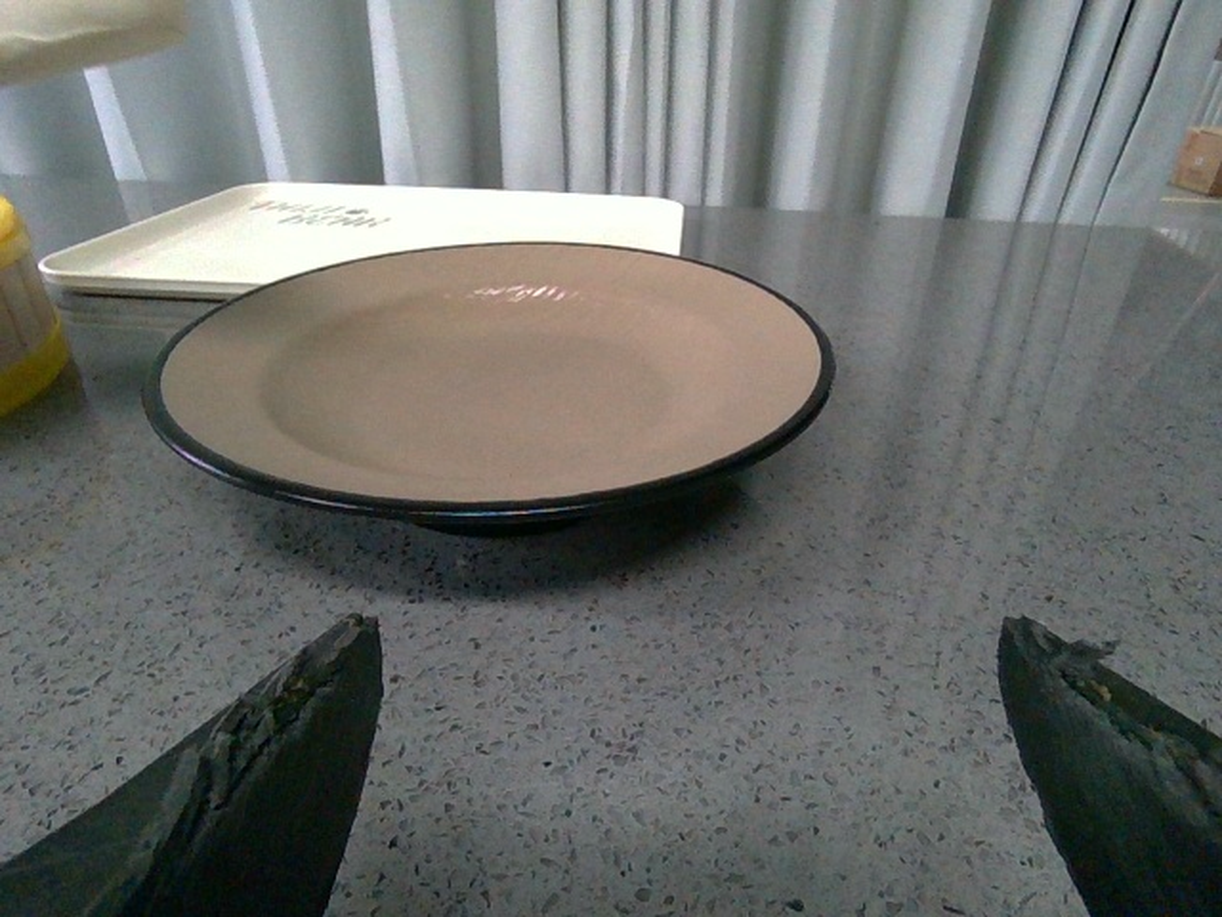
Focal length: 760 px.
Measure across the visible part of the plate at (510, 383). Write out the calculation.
Actual size ≈ 20.2 cm
Opposite edges: (145, 407), (833, 364)
Size in pixels = √((833 - 145)² + (407 - 364)²) = 689 px
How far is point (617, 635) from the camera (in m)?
0.203
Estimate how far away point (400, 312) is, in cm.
31.6
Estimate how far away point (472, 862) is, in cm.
14.8
